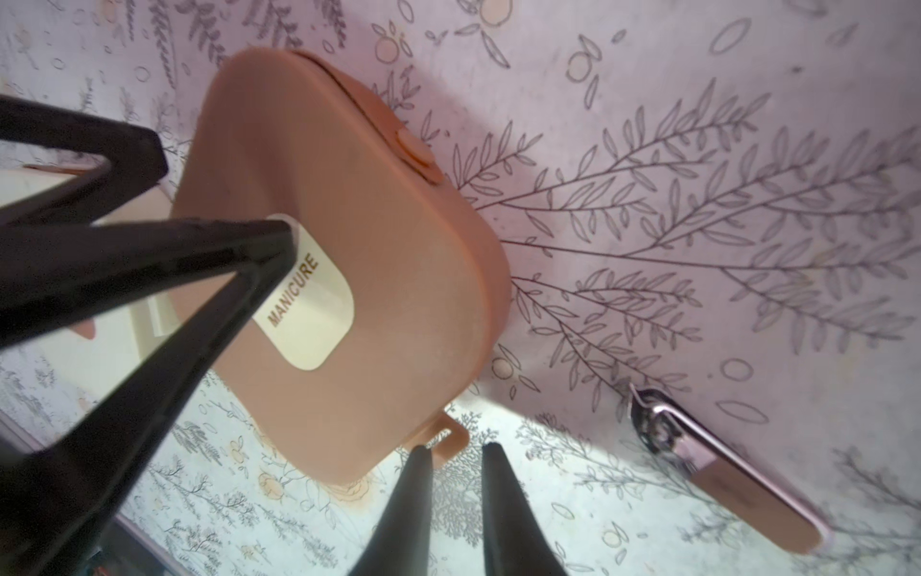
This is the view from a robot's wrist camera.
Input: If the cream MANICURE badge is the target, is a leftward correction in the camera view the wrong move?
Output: no
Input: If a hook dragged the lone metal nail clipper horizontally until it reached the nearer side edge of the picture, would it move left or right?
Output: right
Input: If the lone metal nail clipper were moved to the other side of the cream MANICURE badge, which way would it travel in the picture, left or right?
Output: left
